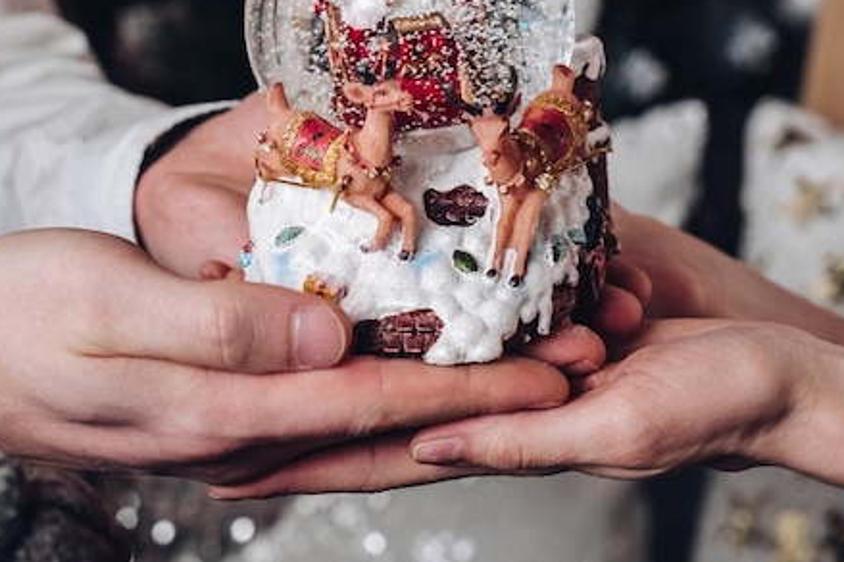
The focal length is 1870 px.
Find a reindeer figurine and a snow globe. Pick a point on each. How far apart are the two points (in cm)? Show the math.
Reindeer figurine: pixel (527, 156), depth ~ 50.3 cm
Snow globe: pixel (425, 110), depth ~ 52.1 cm
Gap in the image plane ~ 3.0 cm
Depth gap = 52.1 - 50.3 = 1.8 cm
Straight-line distance = sqrt(gap in the image plane**2 + depth gap**2) = sqrt(3.0**2 + 1.8**2) = 3.5 cm
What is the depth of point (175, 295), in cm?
48.1
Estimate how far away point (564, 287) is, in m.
0.525
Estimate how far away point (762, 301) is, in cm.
66.5
